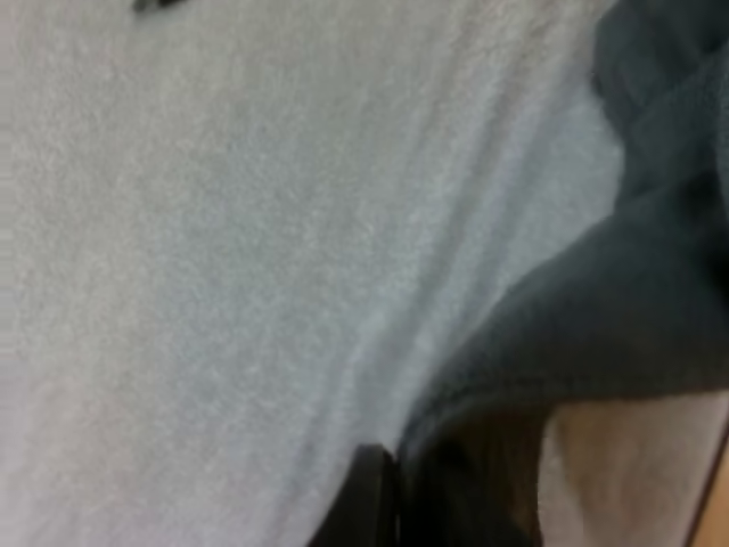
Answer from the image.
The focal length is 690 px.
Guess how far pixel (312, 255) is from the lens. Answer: About 17.3 in.
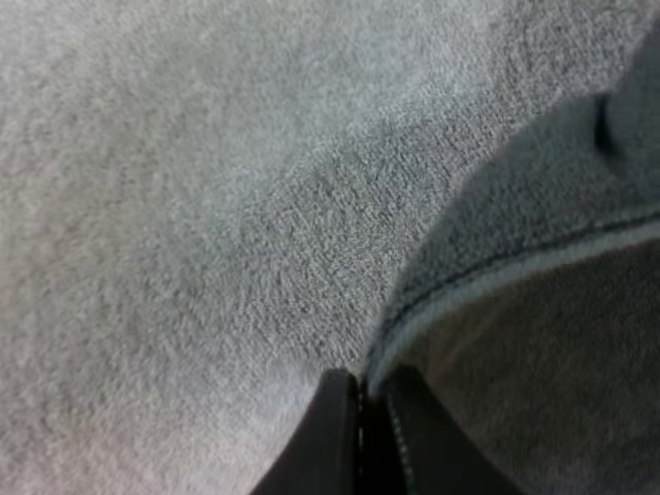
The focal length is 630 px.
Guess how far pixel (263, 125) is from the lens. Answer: About 10.3 in.
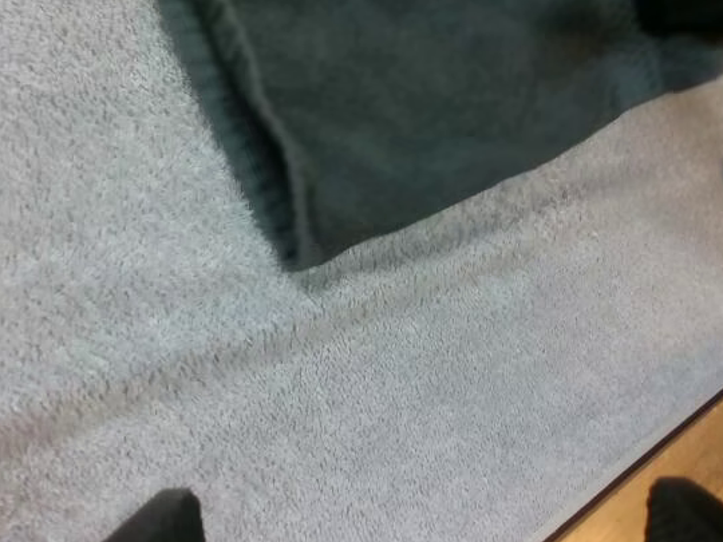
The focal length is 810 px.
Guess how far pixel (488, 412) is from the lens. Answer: About 14.9 in.
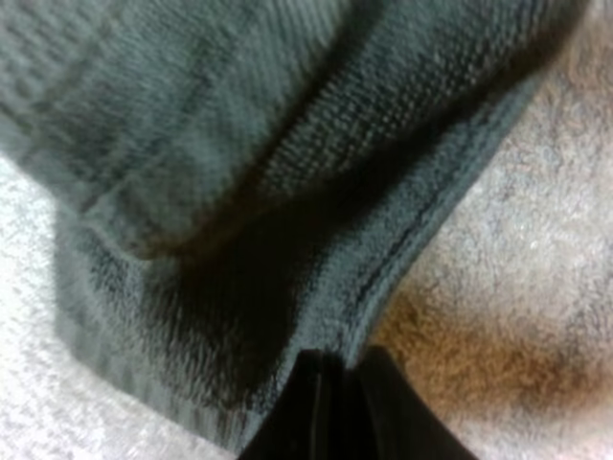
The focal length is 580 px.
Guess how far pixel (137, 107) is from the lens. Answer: About 5.1 in.
